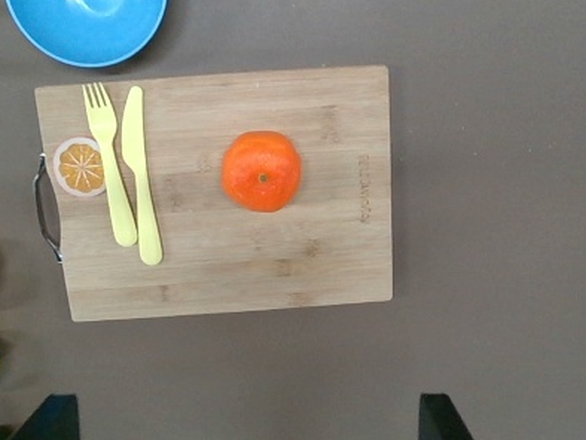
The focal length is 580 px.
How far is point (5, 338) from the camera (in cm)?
60.3
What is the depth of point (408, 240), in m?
0.59
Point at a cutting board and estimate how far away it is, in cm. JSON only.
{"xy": [317, 253], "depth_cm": 58.1}
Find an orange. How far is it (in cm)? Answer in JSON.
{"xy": [261, 161], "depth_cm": 49.7}
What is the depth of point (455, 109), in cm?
56.5
